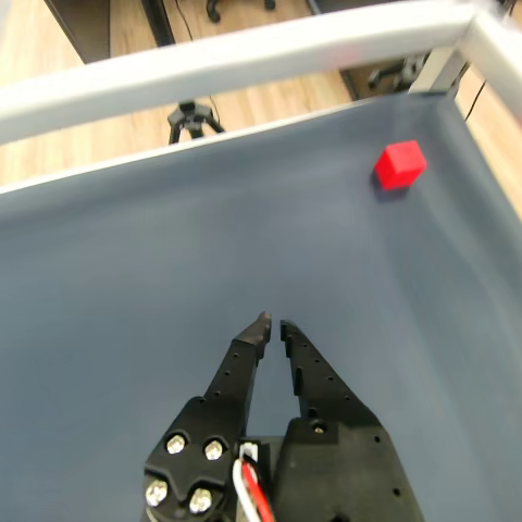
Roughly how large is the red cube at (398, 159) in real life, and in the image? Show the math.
Actual size: about 4.4 cm
Edge pixels: (393, 144), (407, 186)
Size in the image = sqrt((407 - 393)^2 + (186 - 144)^2) = 44 px
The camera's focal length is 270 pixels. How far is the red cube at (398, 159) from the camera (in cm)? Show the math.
Depth = focal length * actual size / size in the image = 270 * 4.4 / 44 = 27.0 cm
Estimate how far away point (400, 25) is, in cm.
23.8
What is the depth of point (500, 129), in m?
1.07
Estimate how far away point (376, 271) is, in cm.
24.9
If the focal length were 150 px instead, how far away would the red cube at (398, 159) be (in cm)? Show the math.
Depth = focal length * actual size / size in the image = 150 * 4.4 / 44 = 15.0 cm
